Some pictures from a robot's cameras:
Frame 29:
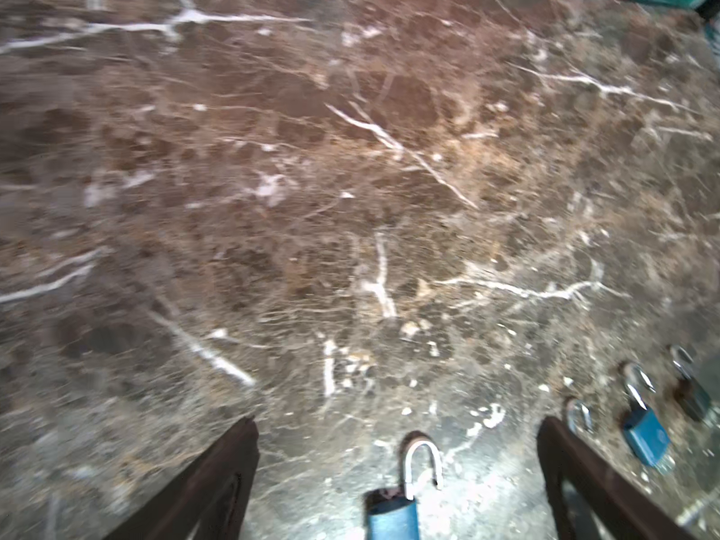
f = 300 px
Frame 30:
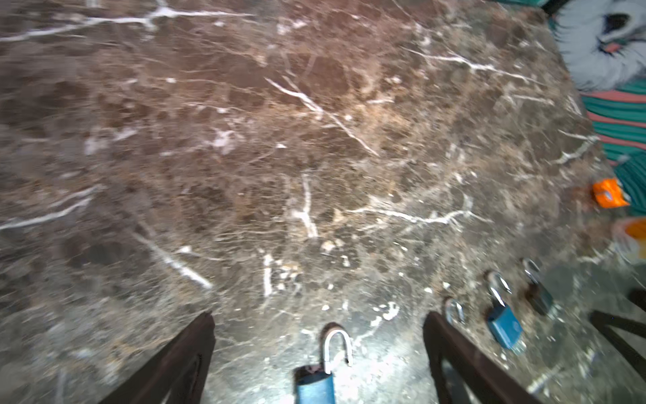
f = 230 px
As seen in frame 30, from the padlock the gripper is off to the left.
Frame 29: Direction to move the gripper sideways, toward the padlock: right.
